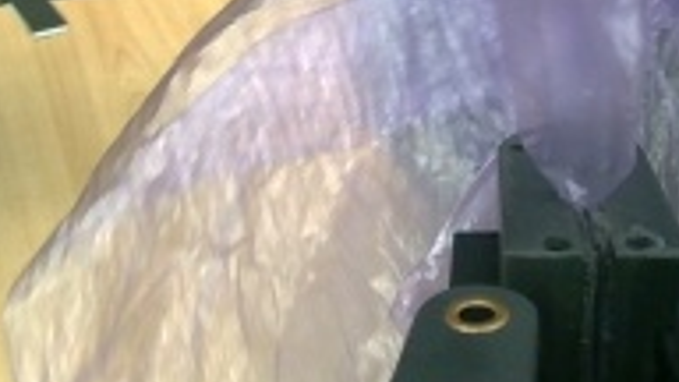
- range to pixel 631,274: 7.5 centimeters.
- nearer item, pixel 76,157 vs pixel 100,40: Pixel 76,157.
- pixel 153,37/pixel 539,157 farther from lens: Pixel 153,37.
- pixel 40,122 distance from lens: 45.1 centimeters.
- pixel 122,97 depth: 47.3 centimeters.
